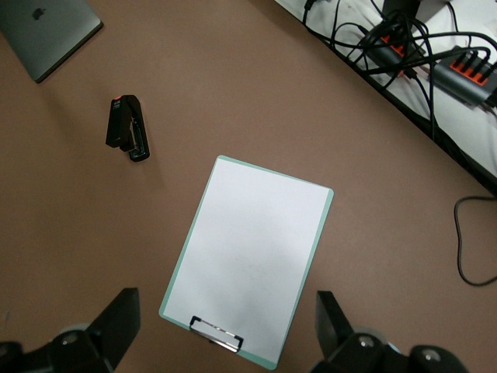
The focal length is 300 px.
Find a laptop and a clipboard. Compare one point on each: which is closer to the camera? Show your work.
Laptop: pixel (46, 31), depth ≈ 71.6 cm
Clipboard: pixel (248, 261), depth ≈ 51.4 cm
Depths: 51.4 < 71.6
Closer to the camera: clipboard
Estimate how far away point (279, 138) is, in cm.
54.8
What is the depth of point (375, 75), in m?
0.539
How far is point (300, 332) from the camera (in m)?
0.476
